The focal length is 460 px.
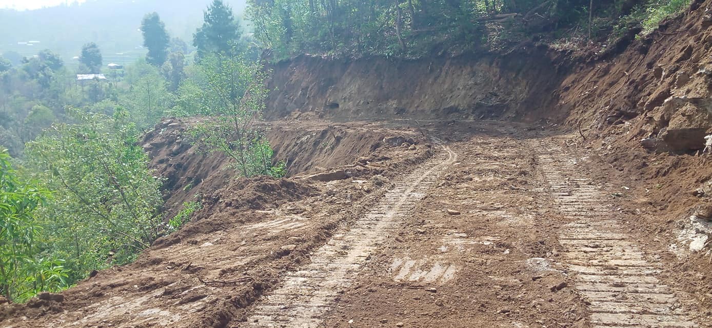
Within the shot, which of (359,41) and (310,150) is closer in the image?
(310,150)

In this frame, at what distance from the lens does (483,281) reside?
5.45 meters

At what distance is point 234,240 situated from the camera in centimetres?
736

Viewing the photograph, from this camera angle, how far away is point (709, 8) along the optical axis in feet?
36.8

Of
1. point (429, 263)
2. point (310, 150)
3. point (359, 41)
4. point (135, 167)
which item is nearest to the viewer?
point (429, 263)

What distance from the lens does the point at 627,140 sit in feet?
35.7

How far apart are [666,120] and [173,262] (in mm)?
9610

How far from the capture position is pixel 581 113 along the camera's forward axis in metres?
16.3

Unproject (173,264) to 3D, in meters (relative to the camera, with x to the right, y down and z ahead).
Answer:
(-2.58, 1.42, 6.55)

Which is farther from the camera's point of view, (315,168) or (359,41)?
(359,41)

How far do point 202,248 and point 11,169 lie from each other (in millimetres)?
2768

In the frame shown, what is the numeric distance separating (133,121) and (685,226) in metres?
43.5

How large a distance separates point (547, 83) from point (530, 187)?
1202 centimetres

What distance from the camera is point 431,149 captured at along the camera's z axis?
14547 mm

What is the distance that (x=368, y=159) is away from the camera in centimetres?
1298

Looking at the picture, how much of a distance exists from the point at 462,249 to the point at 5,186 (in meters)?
6.47

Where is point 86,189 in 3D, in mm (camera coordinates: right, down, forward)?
(-7818, 736, 13414)

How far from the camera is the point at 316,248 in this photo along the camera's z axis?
6.75 metres

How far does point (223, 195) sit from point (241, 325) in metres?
6.33

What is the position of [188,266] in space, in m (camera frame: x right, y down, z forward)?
(-2.27, 1.39, 6.27)

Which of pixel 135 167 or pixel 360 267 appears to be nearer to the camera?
pixel 360 267

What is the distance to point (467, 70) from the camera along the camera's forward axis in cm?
2284

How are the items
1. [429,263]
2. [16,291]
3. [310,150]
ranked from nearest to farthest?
[429,263], [16,291], [310,150]
